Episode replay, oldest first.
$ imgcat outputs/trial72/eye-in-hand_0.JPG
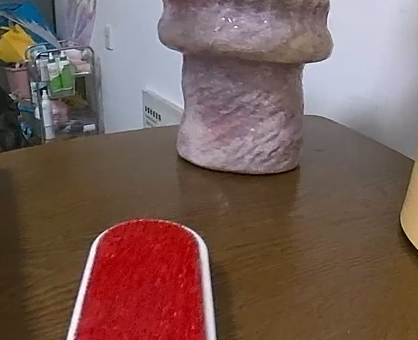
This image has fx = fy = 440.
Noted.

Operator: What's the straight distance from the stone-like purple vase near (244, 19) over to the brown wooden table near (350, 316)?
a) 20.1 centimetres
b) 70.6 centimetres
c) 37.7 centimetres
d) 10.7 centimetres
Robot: a)
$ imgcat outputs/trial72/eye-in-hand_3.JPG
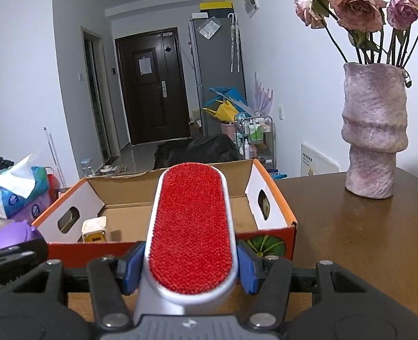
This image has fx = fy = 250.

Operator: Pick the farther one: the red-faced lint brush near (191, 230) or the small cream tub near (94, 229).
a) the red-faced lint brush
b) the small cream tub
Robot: b)
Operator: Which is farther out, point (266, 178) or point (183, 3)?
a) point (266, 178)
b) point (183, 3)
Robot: b)
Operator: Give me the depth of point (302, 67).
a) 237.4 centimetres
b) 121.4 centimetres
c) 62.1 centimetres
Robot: b)
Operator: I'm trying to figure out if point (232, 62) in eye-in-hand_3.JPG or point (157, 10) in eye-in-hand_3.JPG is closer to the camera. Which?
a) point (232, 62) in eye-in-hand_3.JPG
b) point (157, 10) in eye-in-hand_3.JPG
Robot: a)
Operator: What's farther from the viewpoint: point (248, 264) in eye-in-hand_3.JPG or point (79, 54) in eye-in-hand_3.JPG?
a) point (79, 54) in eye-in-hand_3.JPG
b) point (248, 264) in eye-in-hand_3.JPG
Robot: a)
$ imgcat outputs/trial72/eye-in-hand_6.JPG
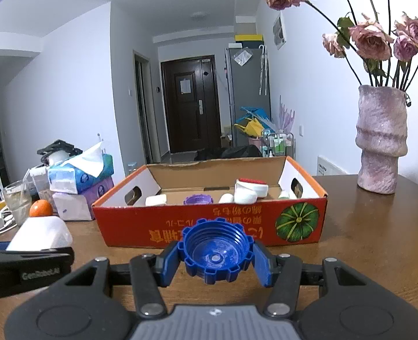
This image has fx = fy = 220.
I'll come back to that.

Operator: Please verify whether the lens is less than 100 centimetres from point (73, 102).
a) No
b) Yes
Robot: a)
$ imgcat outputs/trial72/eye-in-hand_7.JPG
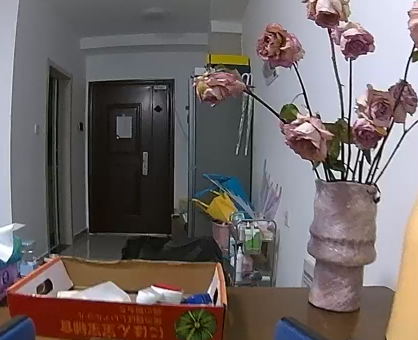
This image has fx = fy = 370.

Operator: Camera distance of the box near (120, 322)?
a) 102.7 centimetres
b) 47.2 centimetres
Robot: b)
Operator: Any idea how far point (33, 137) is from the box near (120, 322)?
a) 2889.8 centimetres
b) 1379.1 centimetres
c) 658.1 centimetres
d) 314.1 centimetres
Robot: d)
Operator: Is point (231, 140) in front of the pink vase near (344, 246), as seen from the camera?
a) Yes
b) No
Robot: b)
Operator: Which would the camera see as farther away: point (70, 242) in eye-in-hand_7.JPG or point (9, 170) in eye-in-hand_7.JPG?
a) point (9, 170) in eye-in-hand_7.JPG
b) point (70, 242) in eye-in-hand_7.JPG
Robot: b)
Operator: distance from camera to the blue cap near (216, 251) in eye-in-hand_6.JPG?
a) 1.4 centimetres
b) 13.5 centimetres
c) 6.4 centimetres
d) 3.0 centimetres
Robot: b)
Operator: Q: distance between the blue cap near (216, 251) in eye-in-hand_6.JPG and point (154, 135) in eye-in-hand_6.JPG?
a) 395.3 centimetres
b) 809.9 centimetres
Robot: a)
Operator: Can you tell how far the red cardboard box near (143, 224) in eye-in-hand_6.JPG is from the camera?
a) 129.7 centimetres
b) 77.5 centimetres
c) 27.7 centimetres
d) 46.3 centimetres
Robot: c)
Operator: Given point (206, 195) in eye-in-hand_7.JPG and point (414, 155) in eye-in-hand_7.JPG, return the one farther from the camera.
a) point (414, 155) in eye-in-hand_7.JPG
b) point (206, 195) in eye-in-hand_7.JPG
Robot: b)
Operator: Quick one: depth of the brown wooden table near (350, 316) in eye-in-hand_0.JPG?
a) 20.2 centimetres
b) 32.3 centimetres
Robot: a)
